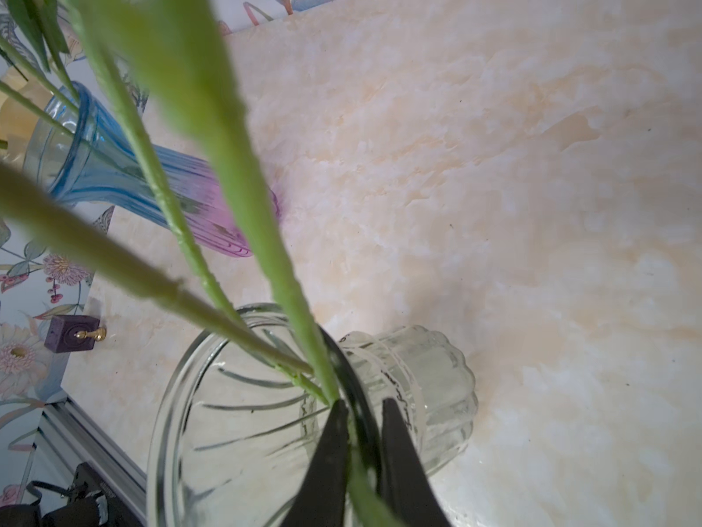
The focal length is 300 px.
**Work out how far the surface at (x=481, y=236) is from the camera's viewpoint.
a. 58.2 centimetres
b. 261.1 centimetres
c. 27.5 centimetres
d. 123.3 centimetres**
c.

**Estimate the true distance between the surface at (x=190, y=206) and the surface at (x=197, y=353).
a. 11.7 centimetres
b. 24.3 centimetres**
b.

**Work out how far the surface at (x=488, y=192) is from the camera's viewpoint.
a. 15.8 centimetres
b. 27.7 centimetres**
b.

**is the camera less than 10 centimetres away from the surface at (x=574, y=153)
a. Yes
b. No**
b.

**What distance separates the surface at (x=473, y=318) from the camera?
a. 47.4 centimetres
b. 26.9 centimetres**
b.

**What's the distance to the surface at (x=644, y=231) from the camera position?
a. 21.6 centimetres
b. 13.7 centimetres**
a.

